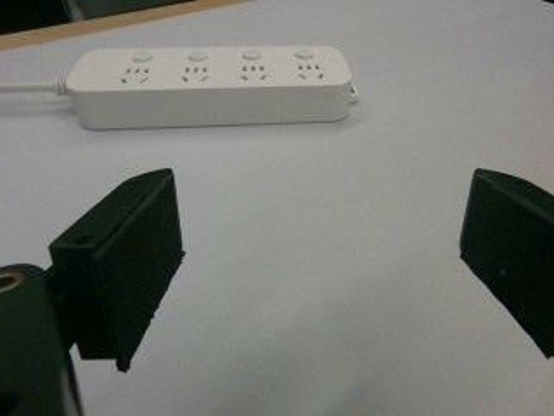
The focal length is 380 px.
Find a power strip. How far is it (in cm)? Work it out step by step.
Location: (210, 84)
Endpoints: (66, 90), (352, 84)
Size in pixels = sqrt((352 - 66)^2 + (90 - 84)^2) = 286 px
Physical size ≈ 19.8 cm
Distance from the camera = focal length * physical size / size in pixels = 380 * 19.8 / 286 = 26.3 cm
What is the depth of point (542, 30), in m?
0.453
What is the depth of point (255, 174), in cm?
24.7
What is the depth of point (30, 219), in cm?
21.3
